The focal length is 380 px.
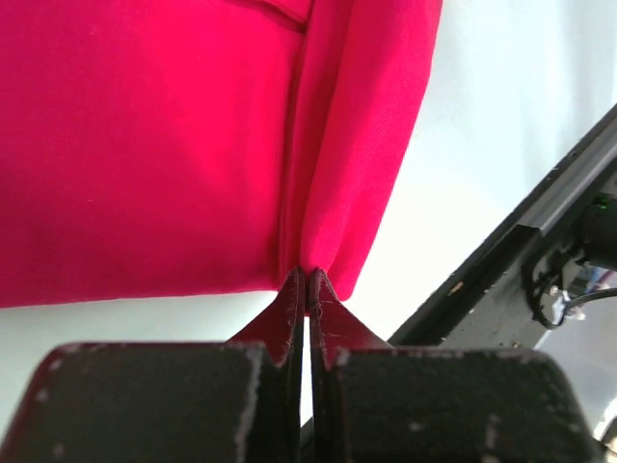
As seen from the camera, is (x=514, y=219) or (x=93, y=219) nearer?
(x=93, y=219)

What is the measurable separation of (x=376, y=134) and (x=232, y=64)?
59 mm

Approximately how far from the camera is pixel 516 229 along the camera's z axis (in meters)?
0.317

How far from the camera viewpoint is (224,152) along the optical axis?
0.458 feet

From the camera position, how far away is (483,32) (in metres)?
0.206

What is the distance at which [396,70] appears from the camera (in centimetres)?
14.1

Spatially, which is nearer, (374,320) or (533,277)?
(374,320)

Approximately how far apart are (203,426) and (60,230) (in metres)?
0.111

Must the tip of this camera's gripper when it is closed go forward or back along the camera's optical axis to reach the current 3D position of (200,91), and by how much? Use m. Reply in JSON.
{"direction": "back", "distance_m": 0.022}

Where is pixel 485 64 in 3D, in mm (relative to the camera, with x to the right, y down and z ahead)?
(99, -98, 214)

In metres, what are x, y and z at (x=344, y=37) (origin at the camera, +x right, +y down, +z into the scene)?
(0.012, -0.075, 0.142)

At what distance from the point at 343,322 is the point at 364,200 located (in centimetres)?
7.8

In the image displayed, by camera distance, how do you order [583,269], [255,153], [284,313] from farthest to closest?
[583,269]
[255,153]
[284,313]

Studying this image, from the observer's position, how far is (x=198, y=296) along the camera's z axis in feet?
0.492

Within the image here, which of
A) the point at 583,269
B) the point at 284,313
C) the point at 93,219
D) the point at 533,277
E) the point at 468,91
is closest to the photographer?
the point at 284,313

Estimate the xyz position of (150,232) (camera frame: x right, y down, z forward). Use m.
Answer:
(-0.057, -0.001, 0.132)

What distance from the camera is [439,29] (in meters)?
0.185

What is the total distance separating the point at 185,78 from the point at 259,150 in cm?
3.7

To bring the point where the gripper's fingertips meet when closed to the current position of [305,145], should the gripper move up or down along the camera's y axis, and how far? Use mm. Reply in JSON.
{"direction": "up", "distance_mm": 54}

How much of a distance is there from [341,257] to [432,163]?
8.5 centimetres

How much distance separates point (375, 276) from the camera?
0.206 metres

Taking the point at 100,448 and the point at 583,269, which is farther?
the point at 583,269

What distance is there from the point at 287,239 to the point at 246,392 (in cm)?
12.7

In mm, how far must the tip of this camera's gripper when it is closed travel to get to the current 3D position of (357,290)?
58

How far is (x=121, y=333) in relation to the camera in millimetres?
134

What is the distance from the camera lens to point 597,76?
0.991ft

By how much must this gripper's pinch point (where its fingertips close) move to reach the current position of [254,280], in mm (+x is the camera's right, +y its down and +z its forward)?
(-23, 2, 13)
